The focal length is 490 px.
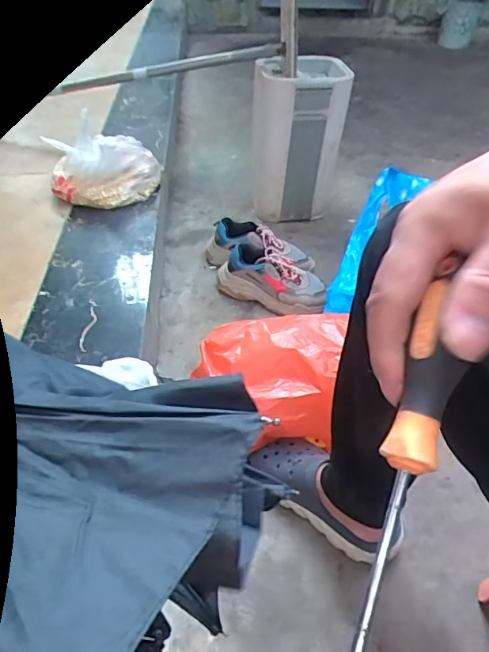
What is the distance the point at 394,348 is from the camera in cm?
21.2

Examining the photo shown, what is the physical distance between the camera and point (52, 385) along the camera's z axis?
26.7 cm

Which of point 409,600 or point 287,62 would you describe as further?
point 287,62

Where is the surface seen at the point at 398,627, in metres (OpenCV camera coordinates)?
(0.211, 0.413, 0.666)

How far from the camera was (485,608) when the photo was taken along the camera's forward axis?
67.7cm

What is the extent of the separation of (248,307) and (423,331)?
0.98m

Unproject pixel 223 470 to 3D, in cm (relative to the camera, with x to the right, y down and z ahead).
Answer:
(-0.8, 5.3, 17.8)

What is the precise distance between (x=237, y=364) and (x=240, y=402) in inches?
24.46

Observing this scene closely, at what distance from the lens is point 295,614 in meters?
0.67

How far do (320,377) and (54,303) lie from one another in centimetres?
53.8

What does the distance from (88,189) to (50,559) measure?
1.30 m

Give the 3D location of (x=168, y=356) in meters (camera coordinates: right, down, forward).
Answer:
(-0.166, 0.067, 1.066)

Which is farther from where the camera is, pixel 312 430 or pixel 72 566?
pixel 312 430

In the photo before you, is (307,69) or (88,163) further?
(307,69)

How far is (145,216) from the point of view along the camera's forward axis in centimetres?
122.9

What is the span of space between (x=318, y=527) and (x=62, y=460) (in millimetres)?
646

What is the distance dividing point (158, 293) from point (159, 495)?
3.575 feet

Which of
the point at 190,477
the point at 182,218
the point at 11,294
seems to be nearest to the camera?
the point at 190,477

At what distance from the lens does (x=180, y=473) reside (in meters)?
0.18

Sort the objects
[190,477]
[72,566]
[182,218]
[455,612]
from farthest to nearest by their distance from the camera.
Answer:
[182,218]
[455,612]
[190,477]
[72,566]

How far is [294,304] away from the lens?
112.9 cm

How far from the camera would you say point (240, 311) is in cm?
117.4

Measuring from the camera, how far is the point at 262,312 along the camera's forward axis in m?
1.17
